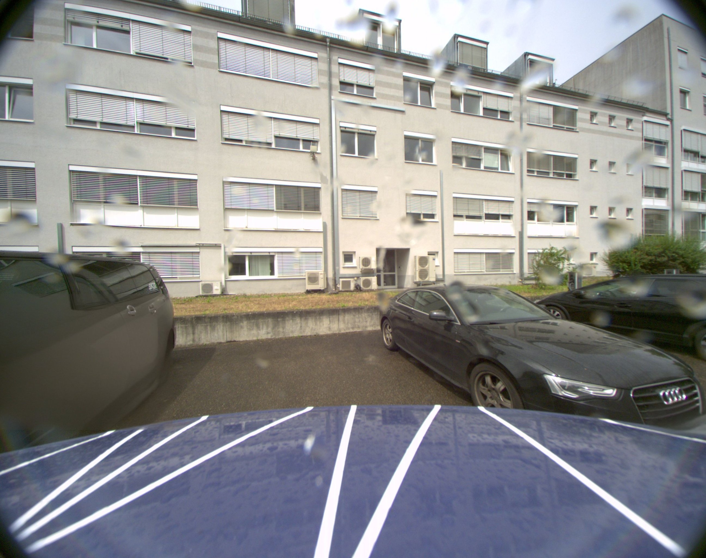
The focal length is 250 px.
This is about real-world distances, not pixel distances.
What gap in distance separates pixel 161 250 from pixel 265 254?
4010 millimetres

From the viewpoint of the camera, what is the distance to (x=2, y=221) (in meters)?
8.98

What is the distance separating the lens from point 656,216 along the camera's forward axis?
18876mm

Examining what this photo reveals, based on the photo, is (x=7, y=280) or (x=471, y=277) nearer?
(x=7, y=280)

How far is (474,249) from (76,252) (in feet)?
59.0

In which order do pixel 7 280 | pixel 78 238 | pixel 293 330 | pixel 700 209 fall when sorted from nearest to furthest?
pixel 7 280 < pixel 293 330 < pixel 78 238 < pixel 700 209

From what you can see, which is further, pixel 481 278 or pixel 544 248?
pixel 544 248

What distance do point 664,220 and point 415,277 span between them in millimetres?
20885

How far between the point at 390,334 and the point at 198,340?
172 inches

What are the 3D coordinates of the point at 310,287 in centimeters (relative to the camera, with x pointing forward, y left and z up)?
(1124, 198, -26)

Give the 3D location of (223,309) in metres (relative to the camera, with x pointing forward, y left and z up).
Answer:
(7.58, 4.00, -0.86)

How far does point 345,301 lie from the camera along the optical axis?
940 centimetres

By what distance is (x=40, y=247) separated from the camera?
9.14m

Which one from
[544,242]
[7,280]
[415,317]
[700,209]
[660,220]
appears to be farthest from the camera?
[700,209]

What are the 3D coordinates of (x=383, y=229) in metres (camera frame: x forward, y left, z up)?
(12.55, -1.49, 2.65)

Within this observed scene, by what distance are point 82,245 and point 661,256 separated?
24334mm

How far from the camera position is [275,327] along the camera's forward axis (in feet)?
19.9

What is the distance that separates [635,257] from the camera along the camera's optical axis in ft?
38.1

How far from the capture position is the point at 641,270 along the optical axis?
1176 cm

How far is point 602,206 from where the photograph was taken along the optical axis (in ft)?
54.1

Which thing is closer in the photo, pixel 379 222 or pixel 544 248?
pixel 379 222

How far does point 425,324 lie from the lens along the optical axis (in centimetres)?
386

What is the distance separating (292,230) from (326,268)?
2.33m
